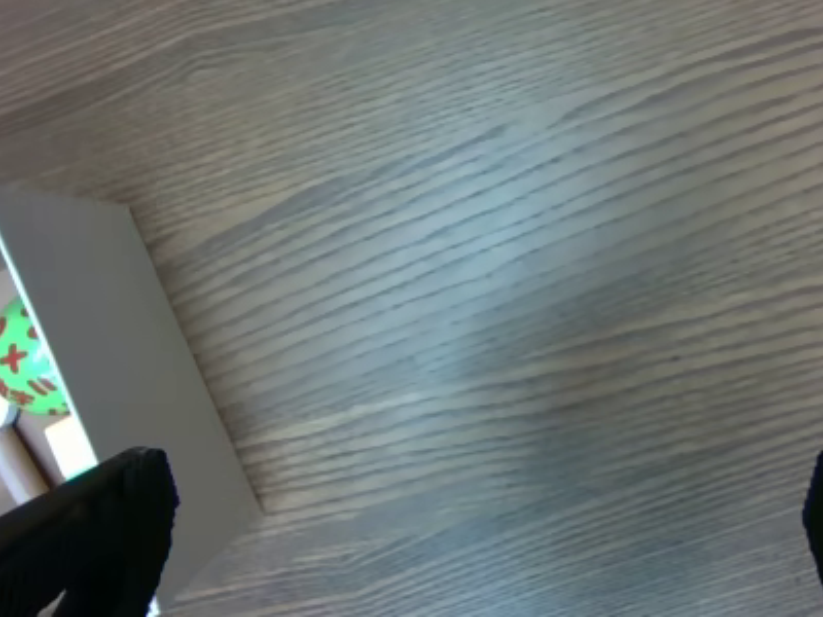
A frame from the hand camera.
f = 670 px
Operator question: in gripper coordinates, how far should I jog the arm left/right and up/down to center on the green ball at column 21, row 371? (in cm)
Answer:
left by 20.8 centimeters; down by 10.5 centimeters
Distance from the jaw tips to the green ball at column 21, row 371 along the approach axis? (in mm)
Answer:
174 millimeters
